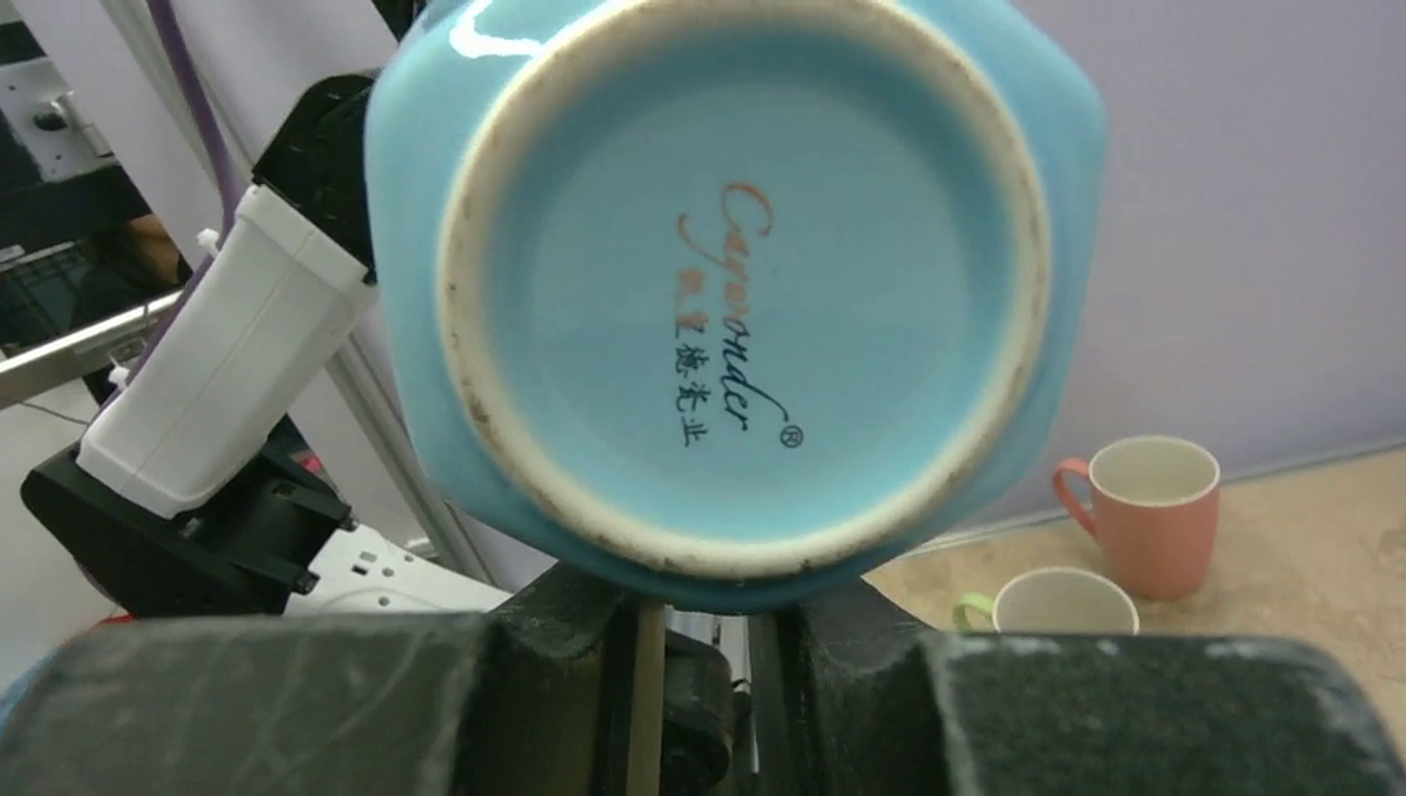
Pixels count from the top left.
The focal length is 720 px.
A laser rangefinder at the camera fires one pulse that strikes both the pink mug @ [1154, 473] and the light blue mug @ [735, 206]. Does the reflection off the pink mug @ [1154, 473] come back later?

yes

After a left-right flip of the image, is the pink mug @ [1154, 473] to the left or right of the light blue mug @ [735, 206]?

left

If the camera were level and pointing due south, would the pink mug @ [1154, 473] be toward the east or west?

west

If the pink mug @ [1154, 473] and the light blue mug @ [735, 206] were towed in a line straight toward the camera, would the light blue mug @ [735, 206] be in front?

yes

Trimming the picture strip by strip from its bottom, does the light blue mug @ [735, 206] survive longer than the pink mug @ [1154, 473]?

yes

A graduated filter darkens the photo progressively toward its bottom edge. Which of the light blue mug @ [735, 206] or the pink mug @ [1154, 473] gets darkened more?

the pink mug

